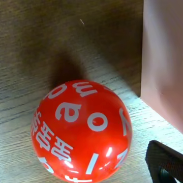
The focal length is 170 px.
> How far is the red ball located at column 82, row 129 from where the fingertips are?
My estimate: 0.024 metres.
